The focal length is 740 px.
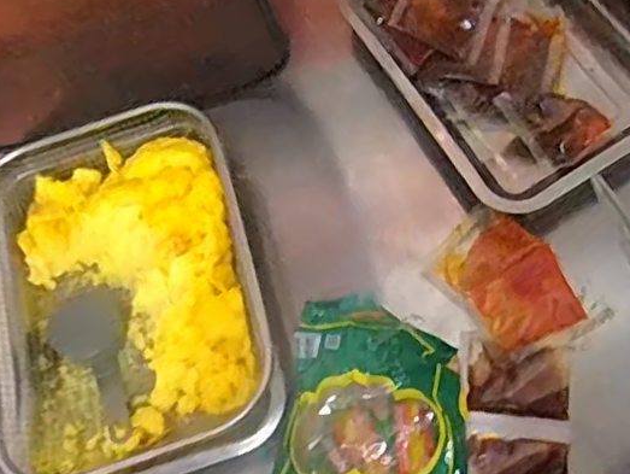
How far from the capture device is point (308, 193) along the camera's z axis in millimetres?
780

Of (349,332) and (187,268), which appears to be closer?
(349,332)

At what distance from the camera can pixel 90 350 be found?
2.132ft

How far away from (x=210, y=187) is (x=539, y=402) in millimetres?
319

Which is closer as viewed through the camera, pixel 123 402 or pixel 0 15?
pixel 123 402

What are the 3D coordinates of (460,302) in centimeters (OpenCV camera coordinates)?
(12.3, 5.5, 61.1)

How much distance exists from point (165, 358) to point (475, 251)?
0.887ft

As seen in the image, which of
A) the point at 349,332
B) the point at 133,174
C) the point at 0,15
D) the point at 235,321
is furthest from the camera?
the point at 0,15

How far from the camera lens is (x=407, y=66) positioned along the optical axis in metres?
0.671

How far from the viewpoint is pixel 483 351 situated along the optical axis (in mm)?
583

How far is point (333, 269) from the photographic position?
775 mm

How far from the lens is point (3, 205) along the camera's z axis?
2.206 ft

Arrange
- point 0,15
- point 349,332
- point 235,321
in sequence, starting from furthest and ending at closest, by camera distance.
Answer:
point 0,15
point 235,321
point 349,332

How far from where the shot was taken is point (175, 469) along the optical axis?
0.571 metres

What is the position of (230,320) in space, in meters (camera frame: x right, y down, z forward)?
(-0.065, 0.066, 0.603)

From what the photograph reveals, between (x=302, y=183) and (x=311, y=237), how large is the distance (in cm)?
5.7

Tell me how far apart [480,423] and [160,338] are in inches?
10.60

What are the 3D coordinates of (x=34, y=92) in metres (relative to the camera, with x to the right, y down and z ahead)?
(-0.276, -0.145, 0.792)

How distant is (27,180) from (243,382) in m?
0.263

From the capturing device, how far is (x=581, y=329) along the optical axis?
1.858 feet

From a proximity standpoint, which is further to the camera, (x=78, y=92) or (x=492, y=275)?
(x=78, y=92)

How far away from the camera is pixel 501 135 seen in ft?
2.091

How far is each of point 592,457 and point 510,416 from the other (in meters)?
0.268
